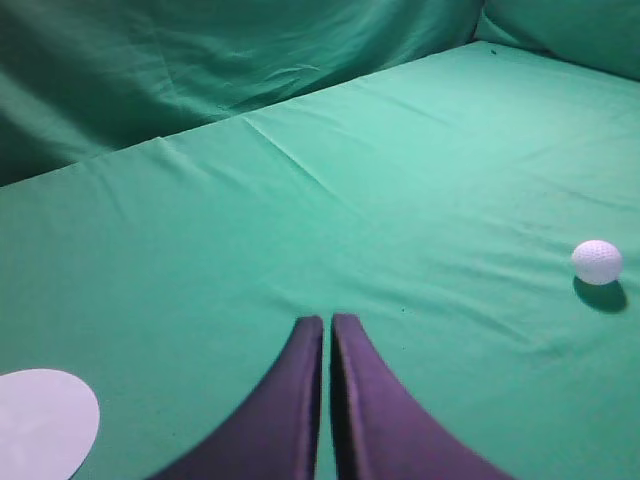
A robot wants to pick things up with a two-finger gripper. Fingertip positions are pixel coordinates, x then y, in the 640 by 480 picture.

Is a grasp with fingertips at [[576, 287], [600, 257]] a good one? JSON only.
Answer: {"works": true}

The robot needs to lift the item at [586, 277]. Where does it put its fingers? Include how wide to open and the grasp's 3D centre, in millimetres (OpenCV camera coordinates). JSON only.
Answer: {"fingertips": [[560, 268], [626, 279]], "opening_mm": 53, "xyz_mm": [242, 45, 441]}

